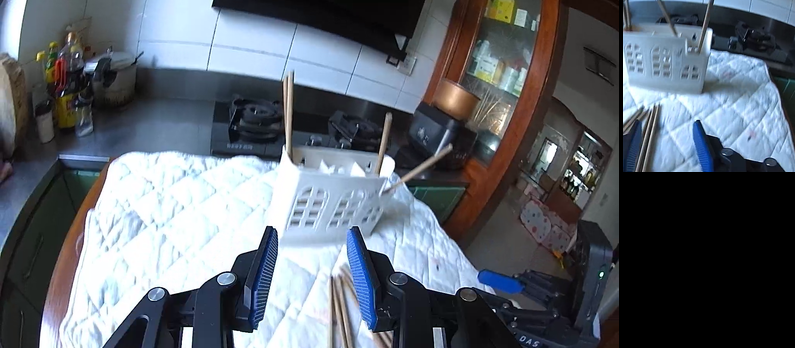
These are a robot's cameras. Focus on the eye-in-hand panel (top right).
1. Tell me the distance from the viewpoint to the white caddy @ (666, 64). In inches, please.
It's roughly 11.9 inches from the lens.
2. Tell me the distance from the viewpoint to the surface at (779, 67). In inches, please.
It's roughly 24.8 inches from the lens.
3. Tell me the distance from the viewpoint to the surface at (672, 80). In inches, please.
It's roughly 12.9 inches from the lens.
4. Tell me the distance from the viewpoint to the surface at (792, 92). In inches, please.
It's roughly 26.9 inches from the lens.
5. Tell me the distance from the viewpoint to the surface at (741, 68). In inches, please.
It's roughly 19.5 inches from the lens.
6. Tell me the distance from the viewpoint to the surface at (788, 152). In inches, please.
It's roughly 10.9 inches from the lens.
